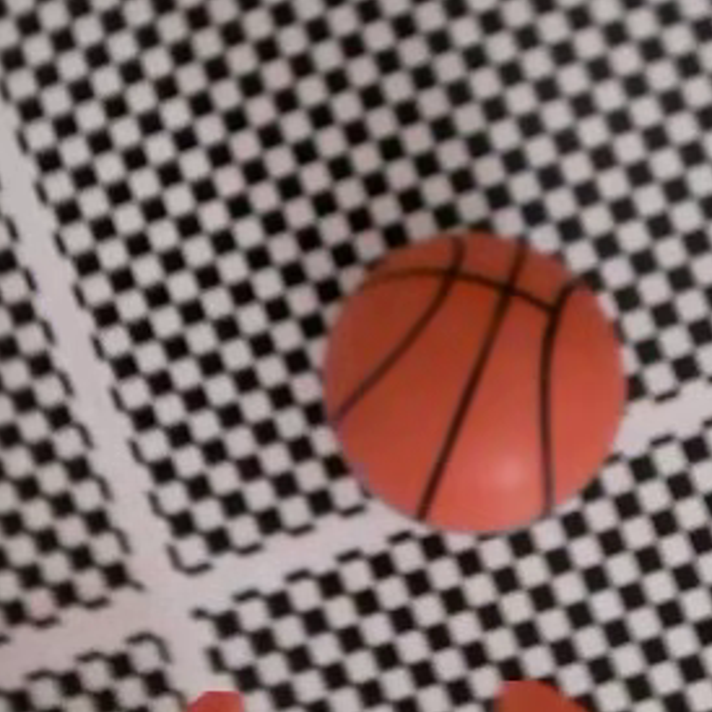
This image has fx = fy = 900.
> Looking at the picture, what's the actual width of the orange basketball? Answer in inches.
approximately 2.2 in
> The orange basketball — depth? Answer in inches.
approximately 6.2 in
